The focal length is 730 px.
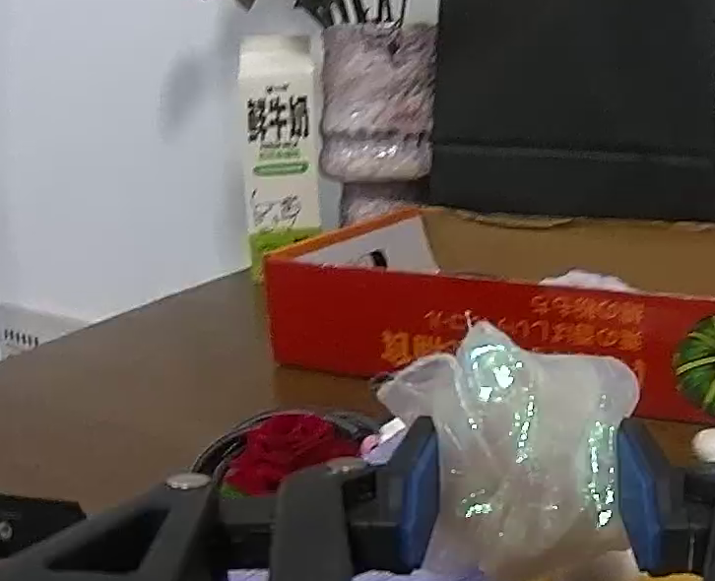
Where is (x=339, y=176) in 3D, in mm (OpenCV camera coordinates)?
(-19, -106, 687)

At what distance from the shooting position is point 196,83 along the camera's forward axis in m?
0.92

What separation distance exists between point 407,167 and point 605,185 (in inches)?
7.23

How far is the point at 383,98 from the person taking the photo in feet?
2.13

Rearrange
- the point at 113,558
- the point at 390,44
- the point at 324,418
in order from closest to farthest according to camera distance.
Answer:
the point at 113,558 → the point at 324,418 → the point at 390,44

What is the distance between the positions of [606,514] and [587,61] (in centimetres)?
50.8

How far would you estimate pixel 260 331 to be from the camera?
0.56 meters

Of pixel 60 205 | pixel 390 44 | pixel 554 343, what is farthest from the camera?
pixel 60 205

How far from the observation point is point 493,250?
623 mm

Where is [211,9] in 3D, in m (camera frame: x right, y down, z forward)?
(-0.202, -0.353, 0.885)

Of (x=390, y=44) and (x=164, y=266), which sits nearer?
(x=390, y=44)

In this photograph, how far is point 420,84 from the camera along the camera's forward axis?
0.65 metres

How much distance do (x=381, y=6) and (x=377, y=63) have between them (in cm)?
5.4

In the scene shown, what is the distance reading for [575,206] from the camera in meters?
0.59

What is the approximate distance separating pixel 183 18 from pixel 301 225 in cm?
40.7

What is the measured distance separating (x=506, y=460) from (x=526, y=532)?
0.01 meters

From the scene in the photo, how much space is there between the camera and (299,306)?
459 mm

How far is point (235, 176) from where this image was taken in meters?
0.92

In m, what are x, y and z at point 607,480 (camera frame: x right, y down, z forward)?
(0.045, 0.036, 0.128)

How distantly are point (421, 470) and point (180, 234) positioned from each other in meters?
0.92

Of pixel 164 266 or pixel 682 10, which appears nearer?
pixel 682 10

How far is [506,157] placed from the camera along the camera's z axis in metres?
0.61
